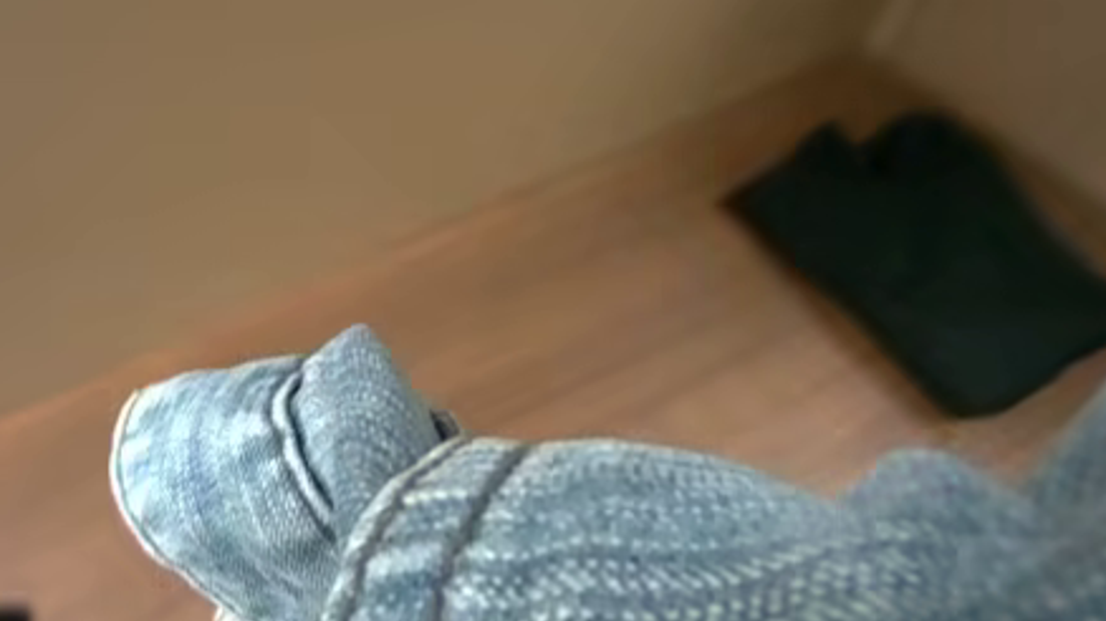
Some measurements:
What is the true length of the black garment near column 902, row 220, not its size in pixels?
0.338 m.
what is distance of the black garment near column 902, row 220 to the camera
0.763 m.
